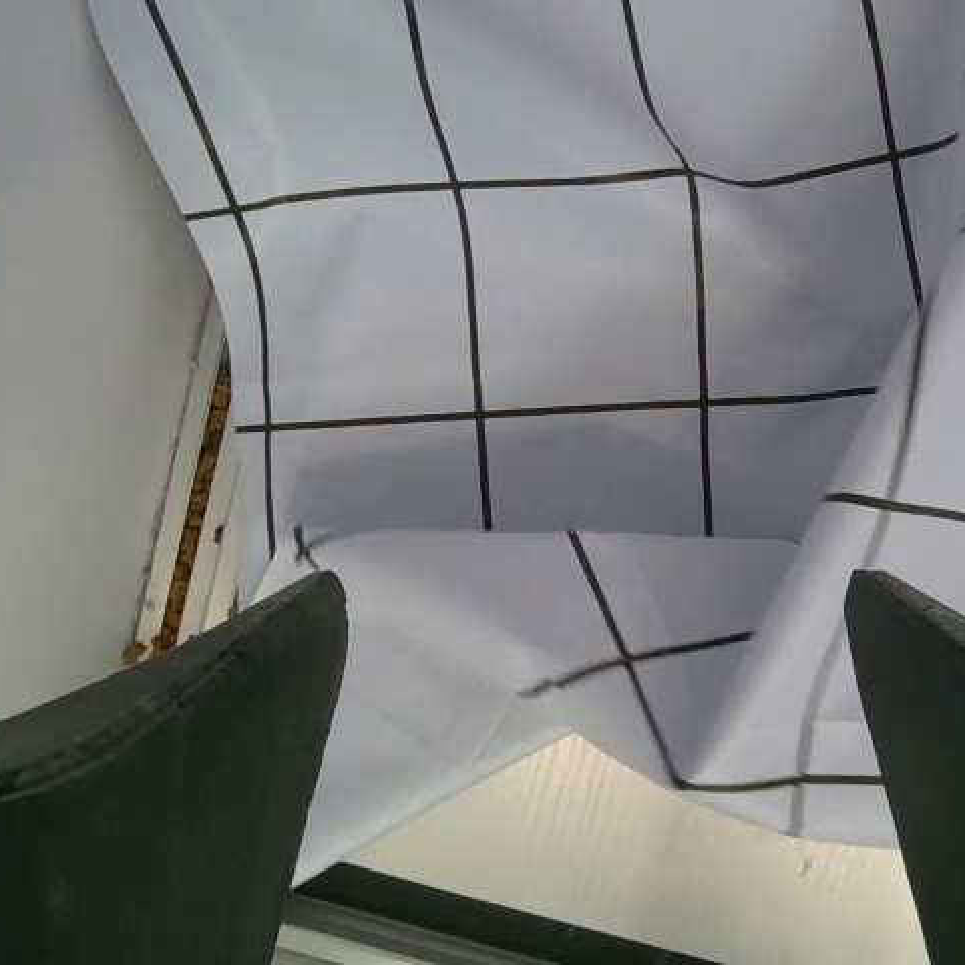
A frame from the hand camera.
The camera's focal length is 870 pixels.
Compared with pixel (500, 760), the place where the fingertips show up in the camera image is higher.
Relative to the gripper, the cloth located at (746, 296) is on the right.
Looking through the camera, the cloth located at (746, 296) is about 31.2 centimeters away.
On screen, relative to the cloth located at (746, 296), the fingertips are lower.
